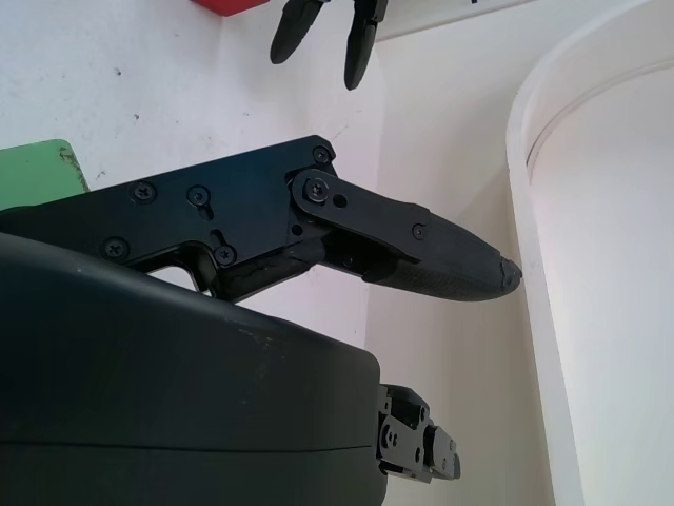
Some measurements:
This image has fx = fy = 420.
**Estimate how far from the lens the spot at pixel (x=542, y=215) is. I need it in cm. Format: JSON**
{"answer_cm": 68.6}

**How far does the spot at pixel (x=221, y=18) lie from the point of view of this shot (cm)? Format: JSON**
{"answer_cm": 34.2}

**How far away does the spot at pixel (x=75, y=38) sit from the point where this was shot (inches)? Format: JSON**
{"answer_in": 8.5}

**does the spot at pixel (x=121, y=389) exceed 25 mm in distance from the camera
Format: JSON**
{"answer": true}

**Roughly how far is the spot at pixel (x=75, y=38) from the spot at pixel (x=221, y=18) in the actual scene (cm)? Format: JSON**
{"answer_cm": 15.6}

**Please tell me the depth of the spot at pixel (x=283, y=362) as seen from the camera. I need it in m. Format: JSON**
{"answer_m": 0.071}

